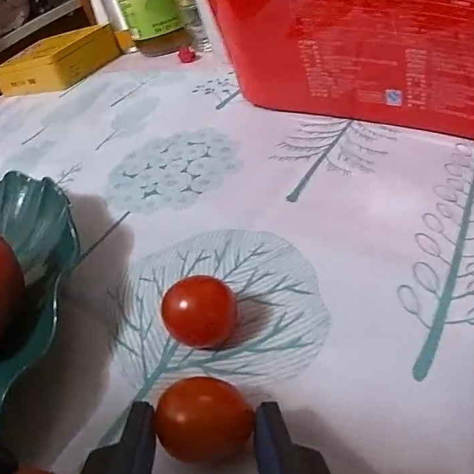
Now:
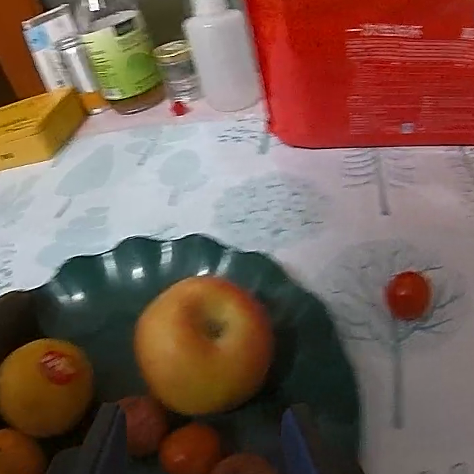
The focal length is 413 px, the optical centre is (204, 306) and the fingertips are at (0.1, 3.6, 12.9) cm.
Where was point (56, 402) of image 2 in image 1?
out of view
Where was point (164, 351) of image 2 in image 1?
out of view
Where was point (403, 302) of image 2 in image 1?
[178, 317]
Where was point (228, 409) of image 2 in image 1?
out of view
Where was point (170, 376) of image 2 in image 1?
out of view
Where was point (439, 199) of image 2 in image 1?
[390, 200]
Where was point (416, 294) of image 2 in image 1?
[201, 313]
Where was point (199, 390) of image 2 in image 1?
out of view
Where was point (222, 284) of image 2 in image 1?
out of view
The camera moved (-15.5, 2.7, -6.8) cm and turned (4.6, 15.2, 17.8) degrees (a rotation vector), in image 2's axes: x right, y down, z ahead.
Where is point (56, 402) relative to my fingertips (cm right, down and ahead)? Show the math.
Same point in image 1: out of view, so can't triangulate
Estimated depth: about 19.5 cm
Right of the camera: about -7.4 cm
Down from the camera: about 4.8 cm
Offset = (right, down, depth) - fingertips = (-7.4, 4.8, 19.5) - (0.1, 3.6, 12.9) = (-7.5, 1.2, 6.6) cm
Is that point where the fingertips would close? no
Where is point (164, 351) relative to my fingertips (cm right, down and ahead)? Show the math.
Same point in image 1: out of view, so can't triangulate
Estimated depth: about 17.4 cm
Right of the camera = (x - centre x) * depth / focal length = (164 - 204) * 17.4 / 413 = -1.7 cm
Down from the camera = (y - centre y) * depth / focal length = (351 - 306) * 17.4 / 413 = 1.9 cm
Offset = (right, down, depth) - fingertips = (-1.7, 1.9, 17.4) - (0.1, 3.6, 12.9) = (-1.8, -1.7, 4.5) cm
Is that point where the fingertips would close? no
